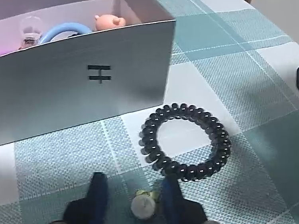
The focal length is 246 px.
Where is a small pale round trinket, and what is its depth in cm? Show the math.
Position in the image: (144, 206)
Endpoints: (130, 203), (157, 206)
Size in the image = sqrt((157 - 130)**2 + (206 - 203)**2) = 27 px
True size ~ 1.3 cm
Depth = focal length * true size / size in the image = 246 * 1.3 / 27 = 11.8 cm
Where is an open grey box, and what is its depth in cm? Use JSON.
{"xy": [38, 90], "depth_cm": 11.7}
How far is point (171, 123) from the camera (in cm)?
15.3
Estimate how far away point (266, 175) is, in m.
0.130
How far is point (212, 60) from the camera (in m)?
0.194
